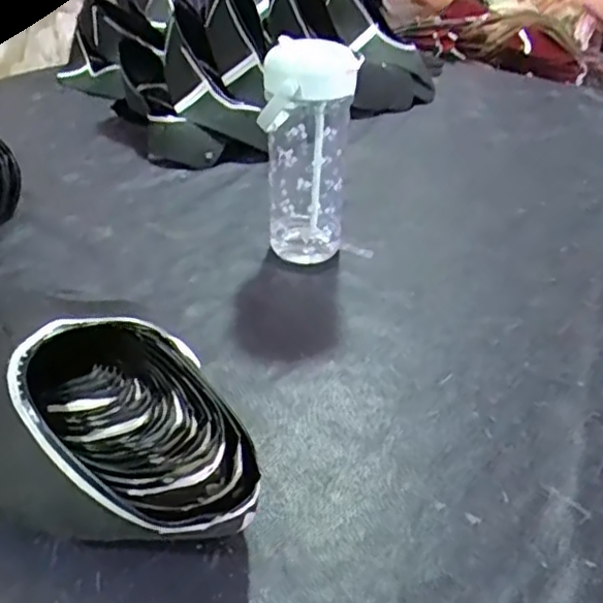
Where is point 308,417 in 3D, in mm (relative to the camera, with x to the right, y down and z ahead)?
(5, 91, 538)

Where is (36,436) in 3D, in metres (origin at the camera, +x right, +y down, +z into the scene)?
(-0.158, 0.080, 0.406)

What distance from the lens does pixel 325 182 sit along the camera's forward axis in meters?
0.726

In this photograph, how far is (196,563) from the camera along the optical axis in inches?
16.53

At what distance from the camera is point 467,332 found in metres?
0.636

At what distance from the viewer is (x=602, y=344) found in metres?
0.633

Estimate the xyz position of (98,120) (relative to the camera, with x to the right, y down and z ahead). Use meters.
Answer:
(-0.320, -0.286, 1.087)

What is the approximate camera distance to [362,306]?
0.680m

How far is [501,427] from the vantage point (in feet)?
1.748

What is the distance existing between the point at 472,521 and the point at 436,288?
0.287 m

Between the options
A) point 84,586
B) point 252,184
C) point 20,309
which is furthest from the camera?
point 252,184

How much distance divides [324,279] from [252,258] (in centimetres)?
8.3

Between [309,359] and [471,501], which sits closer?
[471,501]

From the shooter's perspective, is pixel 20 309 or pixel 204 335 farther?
pixel 204 335

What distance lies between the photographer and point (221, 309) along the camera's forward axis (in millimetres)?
654

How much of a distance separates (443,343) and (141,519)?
13.45 inches

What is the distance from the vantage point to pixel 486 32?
140.4 cm

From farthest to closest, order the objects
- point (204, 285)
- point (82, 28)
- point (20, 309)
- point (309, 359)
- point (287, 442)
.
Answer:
point (82, 28) → point (204, 285) → point (309, 359) → point (287, 442) → point (20, 309)

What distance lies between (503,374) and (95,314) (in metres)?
0.343

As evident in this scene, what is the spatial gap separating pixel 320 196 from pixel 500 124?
0.466 m

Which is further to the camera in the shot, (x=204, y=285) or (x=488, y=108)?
(x=488, y=108)

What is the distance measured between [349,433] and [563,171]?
1.912ft

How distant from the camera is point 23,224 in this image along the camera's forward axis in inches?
31.05
